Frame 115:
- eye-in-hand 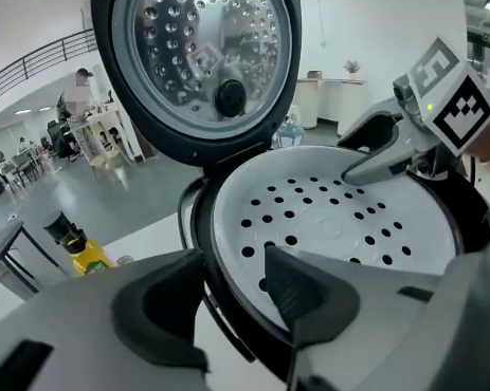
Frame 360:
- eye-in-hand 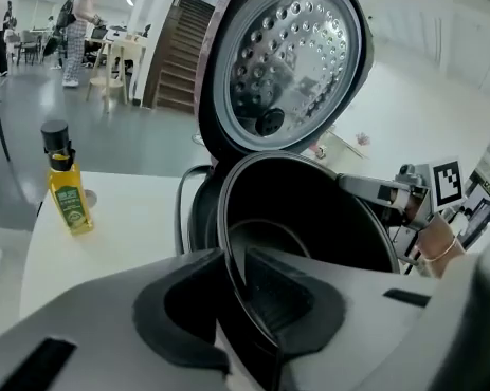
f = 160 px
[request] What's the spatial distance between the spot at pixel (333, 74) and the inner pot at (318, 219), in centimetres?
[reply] 21.2 centimeters.
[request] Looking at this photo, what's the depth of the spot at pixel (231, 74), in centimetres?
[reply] 12.6 centimeters.
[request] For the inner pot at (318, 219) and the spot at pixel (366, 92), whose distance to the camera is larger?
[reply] The spot at pixel (366, 92).
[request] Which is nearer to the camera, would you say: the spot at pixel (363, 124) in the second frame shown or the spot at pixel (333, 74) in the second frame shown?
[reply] The spot at pixel (333, 74) in the second frame shown.
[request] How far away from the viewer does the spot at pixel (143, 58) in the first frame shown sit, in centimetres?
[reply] 8.7 centimeters.
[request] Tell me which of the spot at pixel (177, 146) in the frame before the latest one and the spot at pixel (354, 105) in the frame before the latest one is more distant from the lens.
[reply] The spot at pixel (354, 105) in the frame before the latest one.
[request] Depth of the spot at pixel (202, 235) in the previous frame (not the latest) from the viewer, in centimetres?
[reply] 13.8 centimeters.
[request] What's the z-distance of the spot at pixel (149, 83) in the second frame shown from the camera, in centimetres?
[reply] 143.8 centimeters.
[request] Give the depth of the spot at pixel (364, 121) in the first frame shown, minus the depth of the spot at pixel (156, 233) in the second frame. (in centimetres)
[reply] -11.1 centimeters.
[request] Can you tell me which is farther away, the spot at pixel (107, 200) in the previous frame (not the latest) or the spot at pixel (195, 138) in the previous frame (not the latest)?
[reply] The spot at pixel (107, 200) in the previous frame (not the latest).
